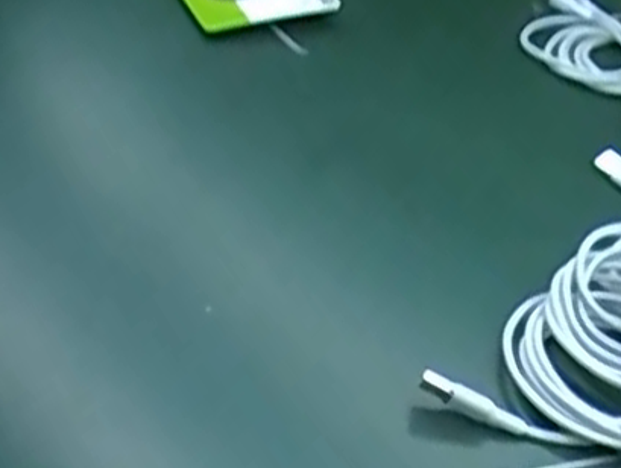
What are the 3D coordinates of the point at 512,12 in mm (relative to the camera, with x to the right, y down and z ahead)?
(143, -157, 711)

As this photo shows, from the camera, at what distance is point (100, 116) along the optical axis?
2.021ft

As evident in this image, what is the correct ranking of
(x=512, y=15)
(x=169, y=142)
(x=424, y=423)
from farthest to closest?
(x=512, y=15)
(x=169, y=142)
(x=424, y=423)

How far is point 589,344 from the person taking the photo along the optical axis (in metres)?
0.46

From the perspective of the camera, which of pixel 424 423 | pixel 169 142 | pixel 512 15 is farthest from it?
pixel 512 15

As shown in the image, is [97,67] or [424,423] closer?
[424,423]

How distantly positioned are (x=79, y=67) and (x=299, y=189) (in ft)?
0.55

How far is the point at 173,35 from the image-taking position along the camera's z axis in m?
0.64

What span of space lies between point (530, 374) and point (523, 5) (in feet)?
1.20

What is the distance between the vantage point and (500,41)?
67.0cm

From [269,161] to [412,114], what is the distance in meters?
0.10

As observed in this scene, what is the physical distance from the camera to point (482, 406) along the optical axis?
42.3cm

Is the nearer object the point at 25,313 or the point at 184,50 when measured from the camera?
the point at 25,313

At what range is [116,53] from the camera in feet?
2.08

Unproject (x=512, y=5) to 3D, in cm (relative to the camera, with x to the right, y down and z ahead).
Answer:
(14.5, -16.5, 72.0)

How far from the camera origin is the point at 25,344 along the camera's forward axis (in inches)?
17.66

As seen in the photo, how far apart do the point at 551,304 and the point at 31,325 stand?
0.789 feet

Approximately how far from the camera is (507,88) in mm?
639

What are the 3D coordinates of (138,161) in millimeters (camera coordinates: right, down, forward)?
(-105, -44, 600)

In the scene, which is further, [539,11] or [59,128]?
[539,11]

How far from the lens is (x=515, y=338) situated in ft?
1.51

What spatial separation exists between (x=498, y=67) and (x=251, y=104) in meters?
0.16

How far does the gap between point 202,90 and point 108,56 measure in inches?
2.63
